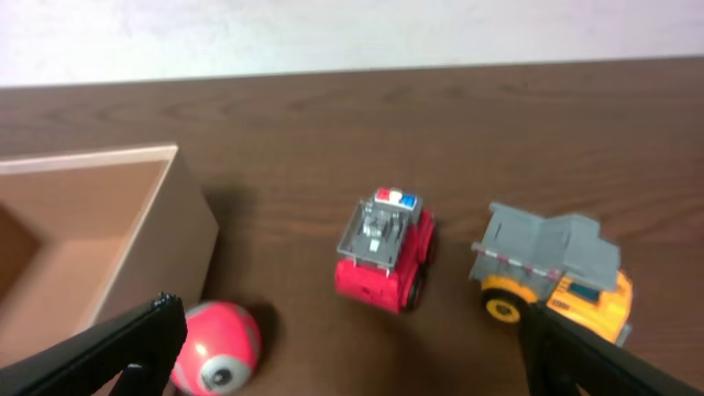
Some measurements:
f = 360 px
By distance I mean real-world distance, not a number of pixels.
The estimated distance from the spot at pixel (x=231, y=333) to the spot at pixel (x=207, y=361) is 20 mm.
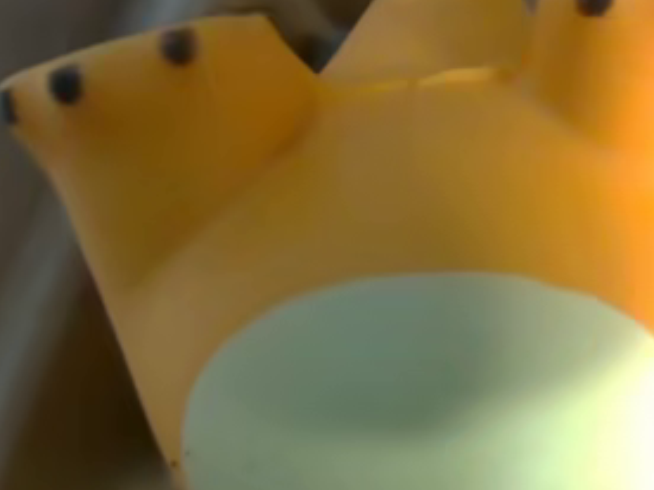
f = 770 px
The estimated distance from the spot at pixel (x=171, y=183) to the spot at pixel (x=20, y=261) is 220 mm.
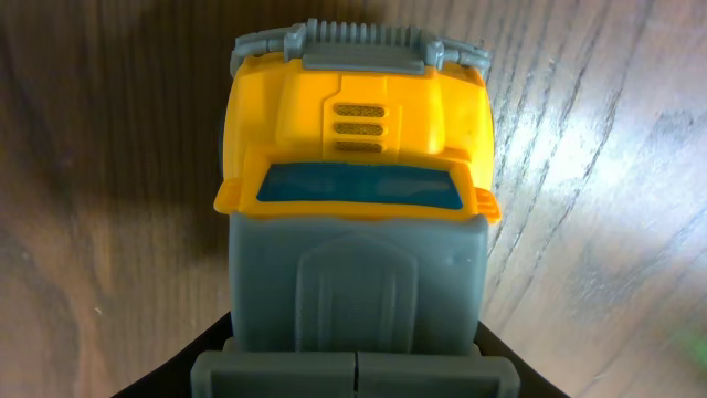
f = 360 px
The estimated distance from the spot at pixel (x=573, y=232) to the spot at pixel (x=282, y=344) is 129 mm.
